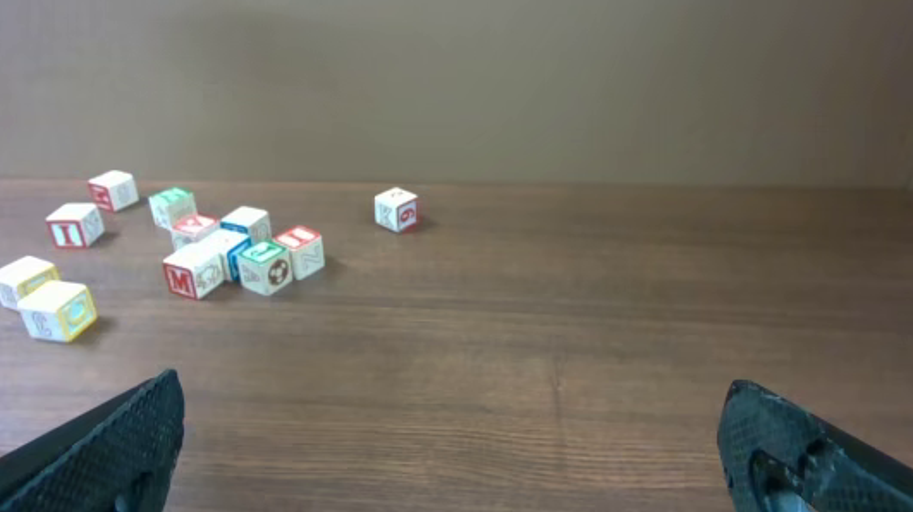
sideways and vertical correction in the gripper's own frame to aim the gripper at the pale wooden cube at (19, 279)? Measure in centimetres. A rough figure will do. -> The in-plane displacement from the gripper axis to the pale wooden cube at (19, 279) amounts to 32 centimetres to the left and 15 centimetres down.
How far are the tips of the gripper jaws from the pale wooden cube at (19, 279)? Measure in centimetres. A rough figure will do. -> About 44 centimetres from the pale wooden cube at (19, 279).
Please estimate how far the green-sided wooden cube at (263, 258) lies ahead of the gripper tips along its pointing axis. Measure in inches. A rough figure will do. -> About 12 inches.
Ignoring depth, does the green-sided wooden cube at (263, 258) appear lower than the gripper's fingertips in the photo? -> No.
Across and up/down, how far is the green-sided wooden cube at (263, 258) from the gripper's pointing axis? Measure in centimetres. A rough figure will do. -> In the end effector's frame, pointing the fingers straight at the green-sided wooden cube at (263, 258) calls for a shift of 15 centimetres to the left and 15 centimetres down.
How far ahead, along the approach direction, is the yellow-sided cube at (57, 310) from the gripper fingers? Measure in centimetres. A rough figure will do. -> The yellow-sided cube at (57, 310) is 24 centimetres ahead.
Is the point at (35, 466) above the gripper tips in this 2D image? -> No.
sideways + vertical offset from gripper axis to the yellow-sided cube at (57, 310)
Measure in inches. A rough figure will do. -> The sideways and vertical offset from the gripper's axis to the yellow-sided cube at (57, 310) is 11 inches to the left and 6 inches down.
